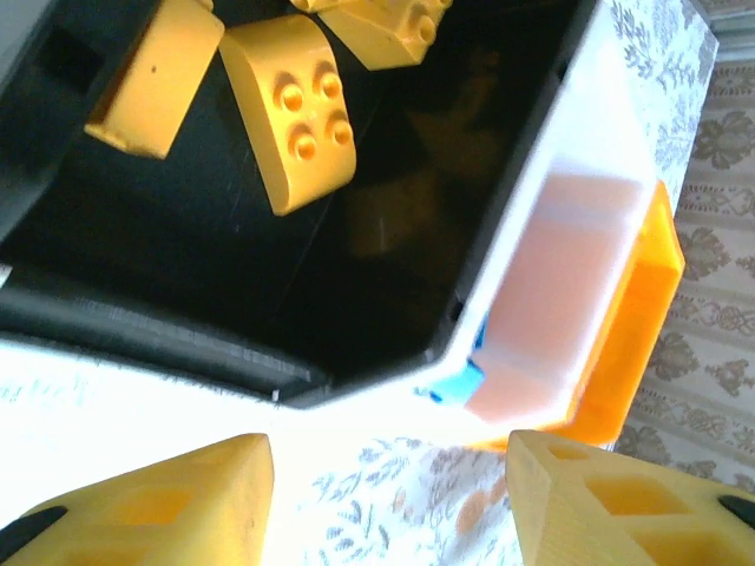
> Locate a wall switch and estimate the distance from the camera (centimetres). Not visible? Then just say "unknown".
unknown
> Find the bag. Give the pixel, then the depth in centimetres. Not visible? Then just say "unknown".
unknown
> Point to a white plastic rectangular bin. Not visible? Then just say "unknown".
525,201
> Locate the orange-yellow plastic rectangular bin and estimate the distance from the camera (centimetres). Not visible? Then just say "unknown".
655,260, 32.1 centimeters
